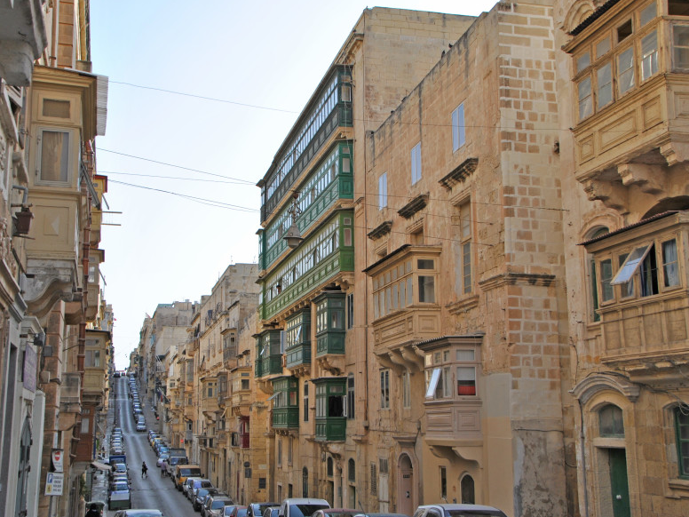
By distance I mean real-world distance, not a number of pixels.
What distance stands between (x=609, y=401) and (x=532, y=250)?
547 centimetres

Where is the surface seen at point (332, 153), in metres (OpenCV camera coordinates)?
(-0.49, -4.30, 32.68)

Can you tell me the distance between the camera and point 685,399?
523 inches

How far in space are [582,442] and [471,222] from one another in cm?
722

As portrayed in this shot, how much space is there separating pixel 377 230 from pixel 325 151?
6553 millimetres

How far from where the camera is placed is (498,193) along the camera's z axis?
2016cm

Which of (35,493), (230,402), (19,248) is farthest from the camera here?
(230,402)

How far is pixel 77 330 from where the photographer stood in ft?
108

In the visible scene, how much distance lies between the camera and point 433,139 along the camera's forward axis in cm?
2412

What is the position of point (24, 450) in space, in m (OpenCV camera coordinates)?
(-6.83, 4.10, 16.93)

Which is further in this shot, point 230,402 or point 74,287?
point 230,402

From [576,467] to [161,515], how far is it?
531 inches

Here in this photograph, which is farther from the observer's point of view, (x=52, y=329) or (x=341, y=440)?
(x=341, y=440)

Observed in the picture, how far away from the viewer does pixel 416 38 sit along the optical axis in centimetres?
3182

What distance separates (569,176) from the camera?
17.5 metres

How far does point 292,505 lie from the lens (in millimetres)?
23592

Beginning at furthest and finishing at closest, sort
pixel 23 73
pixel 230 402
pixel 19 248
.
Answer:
pixel 230 402 → pixel 19 248 → pixel 23 73

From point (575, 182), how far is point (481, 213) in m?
4.03

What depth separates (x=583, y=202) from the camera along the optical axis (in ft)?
55.1

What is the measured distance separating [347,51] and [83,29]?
10.2 metres

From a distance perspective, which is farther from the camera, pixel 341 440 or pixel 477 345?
pixel 341 440

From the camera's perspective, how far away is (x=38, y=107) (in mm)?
14637

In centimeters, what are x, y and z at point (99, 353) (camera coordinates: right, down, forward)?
(-1241, 484, 4030)
